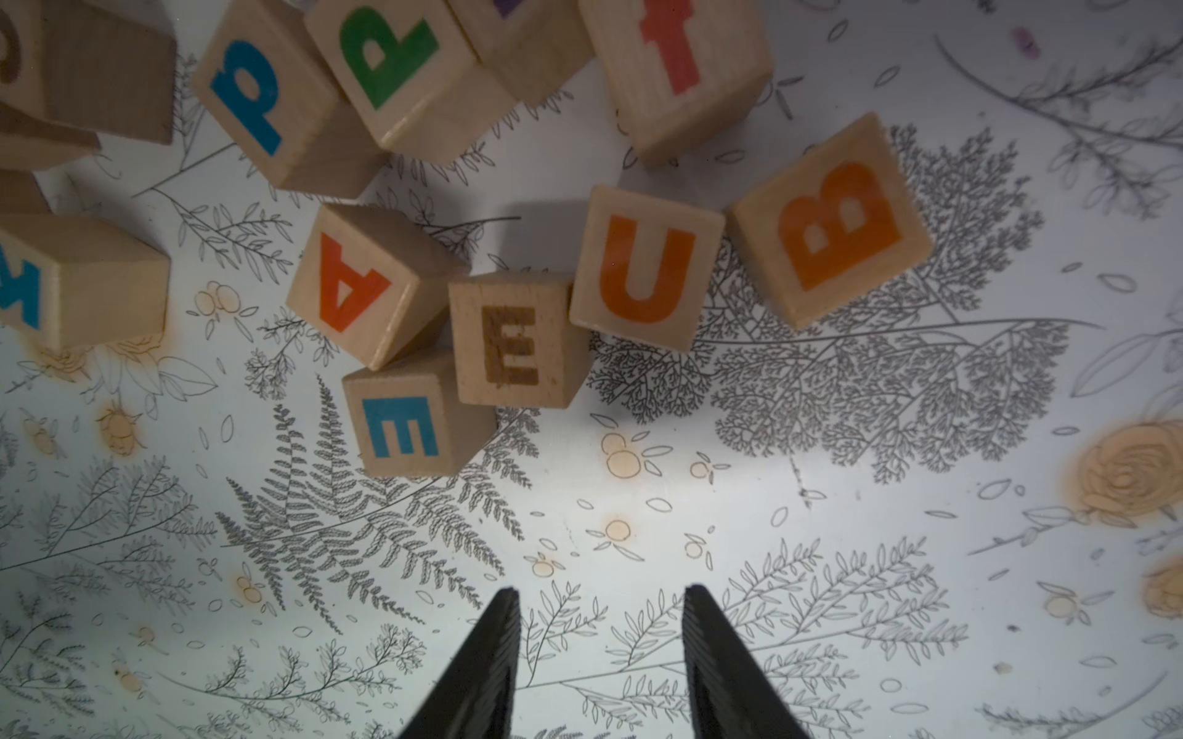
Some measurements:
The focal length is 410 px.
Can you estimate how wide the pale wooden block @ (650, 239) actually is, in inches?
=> 1.2 inches
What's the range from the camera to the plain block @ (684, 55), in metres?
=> 0.080 metres
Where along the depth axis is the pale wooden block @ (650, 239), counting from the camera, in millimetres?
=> 91 millimetres
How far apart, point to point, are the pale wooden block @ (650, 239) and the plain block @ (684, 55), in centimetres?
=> 3.3 centimetres
